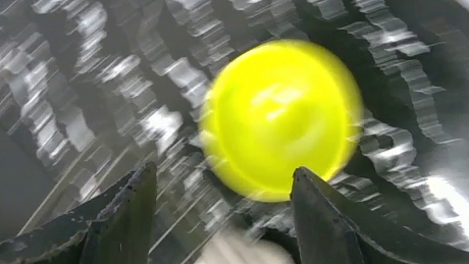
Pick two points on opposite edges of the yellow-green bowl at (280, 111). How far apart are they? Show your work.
Actual span ≈ 14.8 cm
Edges: (206, 154), (355, 83)
Apparent span = sqrt((355 - 206)^2 + (154 - 83)^2) = 165 px
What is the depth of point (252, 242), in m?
0.352
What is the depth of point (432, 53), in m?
0.295
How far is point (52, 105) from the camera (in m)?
0.464
